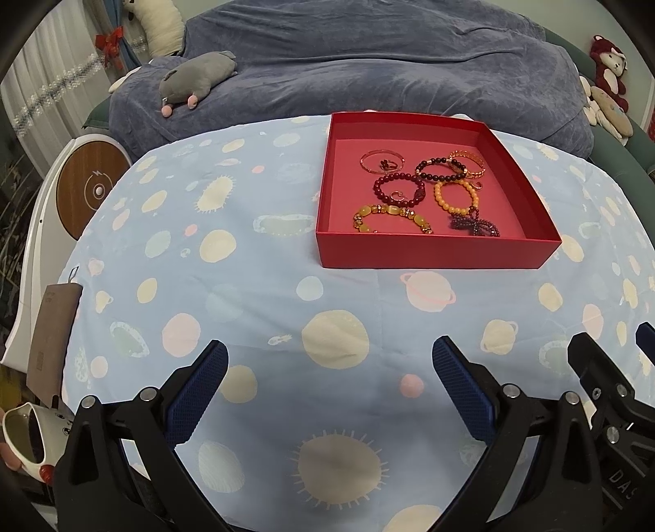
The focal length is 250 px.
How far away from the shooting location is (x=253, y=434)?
0.16 metres

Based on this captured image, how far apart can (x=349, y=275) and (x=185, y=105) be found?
3.395 feet

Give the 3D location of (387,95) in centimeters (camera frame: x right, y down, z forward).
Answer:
(19.7, -56.7, 67.9)

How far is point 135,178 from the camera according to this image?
40.2cm

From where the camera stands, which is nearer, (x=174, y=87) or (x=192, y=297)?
(x=192, y=297)

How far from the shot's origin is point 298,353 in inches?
7.55

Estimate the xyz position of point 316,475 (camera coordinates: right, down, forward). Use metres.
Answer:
(-0.008, 0.152, 0.136)

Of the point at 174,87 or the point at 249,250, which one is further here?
the point at 174,87

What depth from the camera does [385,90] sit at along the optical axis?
0.67 metres

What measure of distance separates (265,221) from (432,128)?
282mm

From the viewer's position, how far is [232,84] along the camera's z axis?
2.577ft

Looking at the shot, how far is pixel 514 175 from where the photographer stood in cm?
23.8

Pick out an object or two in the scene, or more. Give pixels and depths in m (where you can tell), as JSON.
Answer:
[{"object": "shallow red box", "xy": [434, 255], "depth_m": 0.201}, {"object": "blue-covered bed", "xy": [369, 61], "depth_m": 0.768}, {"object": "grey plush", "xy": [197, 80], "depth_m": 0.697}, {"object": "brown pouch", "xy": [51, 340]}, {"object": "thin bangle", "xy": [379, 160]}]

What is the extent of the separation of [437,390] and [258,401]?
0.14m

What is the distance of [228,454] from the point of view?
0.15 meters

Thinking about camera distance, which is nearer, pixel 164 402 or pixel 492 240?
pixel 164 402

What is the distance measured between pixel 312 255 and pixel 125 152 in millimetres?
1200

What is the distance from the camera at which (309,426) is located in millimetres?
159
